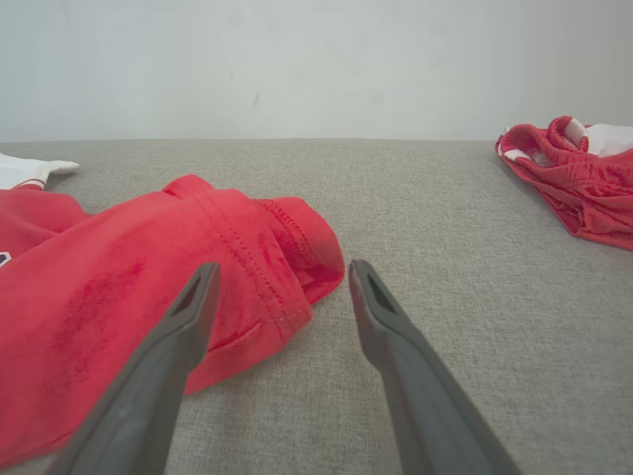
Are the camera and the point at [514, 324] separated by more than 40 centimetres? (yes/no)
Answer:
No.
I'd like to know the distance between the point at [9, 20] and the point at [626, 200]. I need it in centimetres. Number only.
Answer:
77.1
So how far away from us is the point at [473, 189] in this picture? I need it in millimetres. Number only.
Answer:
265
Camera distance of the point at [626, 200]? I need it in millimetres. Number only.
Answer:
192
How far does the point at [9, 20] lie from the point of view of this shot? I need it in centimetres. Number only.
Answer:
46.1
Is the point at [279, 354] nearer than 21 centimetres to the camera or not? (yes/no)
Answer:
Yes.
